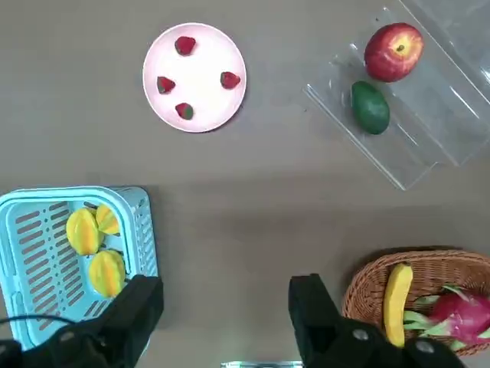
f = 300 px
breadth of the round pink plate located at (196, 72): 0.198 meters
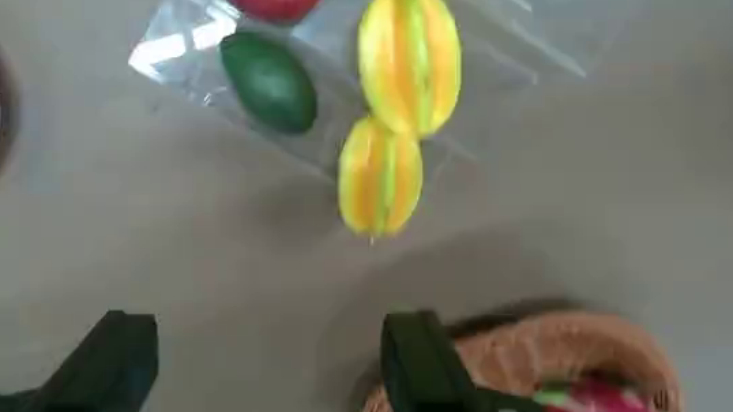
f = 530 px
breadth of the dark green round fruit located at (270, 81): 0.054 meters
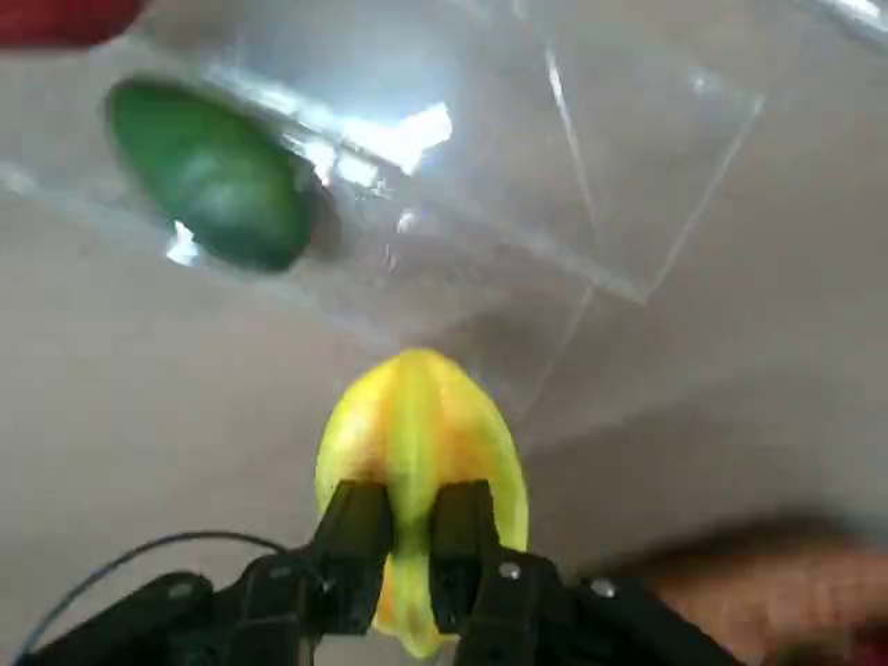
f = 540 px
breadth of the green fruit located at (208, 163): 0.052 meters
